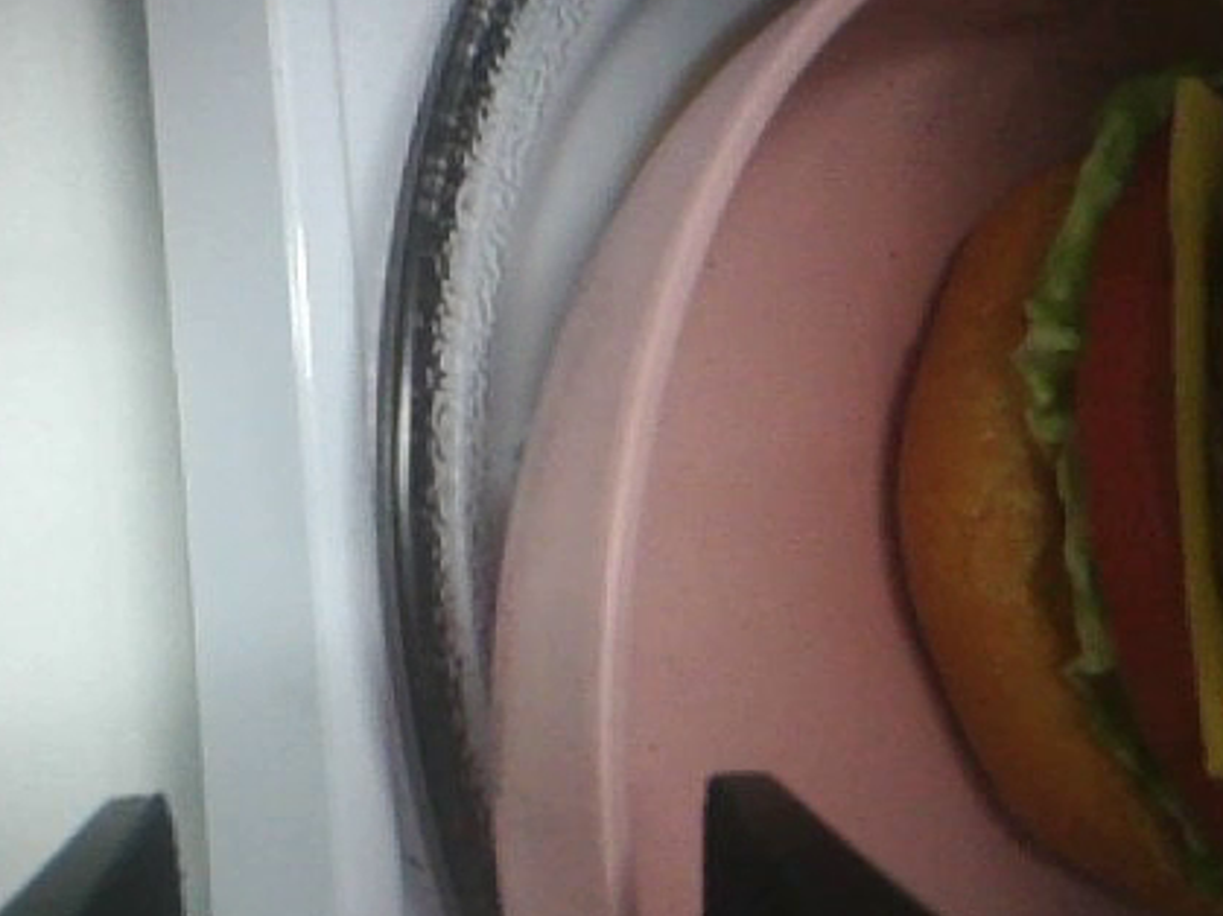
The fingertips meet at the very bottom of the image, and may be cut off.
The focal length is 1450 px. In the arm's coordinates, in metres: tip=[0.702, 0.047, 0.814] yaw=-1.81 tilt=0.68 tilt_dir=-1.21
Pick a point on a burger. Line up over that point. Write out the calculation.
Burger: pixel (1131, 485)
Where the gripper would land: (78, 754)
Gap right in the image ~ 0.088 m
Gap up in the image ~ 0.034 m
Image right, in the arm's axes = (cos(yaw), sin(yaw)) = (cos(-1.81), sin(-1.81)) = (-0.237, -0.972)
Image up, in the arm's axes = (-sin(yaw), cos(yaw)) = (0.972, -0.237)
Move = gap right * image right + gap up * image up = 0.088 * (-0.237, -0.972) + 0.034 * (0.972, -0.237) = (0.012, -0.094) m
New position = tip + move = (0.702, 0.047) + (0.012, -0.094) = (0.714, -0.047) m
Length of the move = sqrt(0.012**2 + (-0.094)**2) = 0.095 m
Lined up already (within 0.02 m)? 0.095 >= 0.02, so no
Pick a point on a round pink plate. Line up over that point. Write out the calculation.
Round pink plate: pixel (701, 611)
Where the gripper would land: (78, 754)
Gap right in the image ~ 0.055 m
Gap up in the image ~ 0.019 m
Image right, in the arm's axes = (cos(yaw), sin(yaw)) = (cos(-1.81), sin(-1.81)) = (-0.237, -0.972)
Image up, in the arm's axes = (-sin(yaw), cos(yaw)) = (0.972, -0.237)
Move = gap right * image right + gap up * image up = 0.055 * (-0.237, -0.972) + 0.019 * (0.972, -0.237) = (0.005, -0.058) m
New position = tip + move = (0.702, 0.047) + (0.005, -0.058) = (0.707, -0.011) m
Length of the move = sqrt(0.005**2 + (-0.058)**2) = 0.058 m
Lined up already (within 0.02 m)? 0.058 >= 0.02, so no
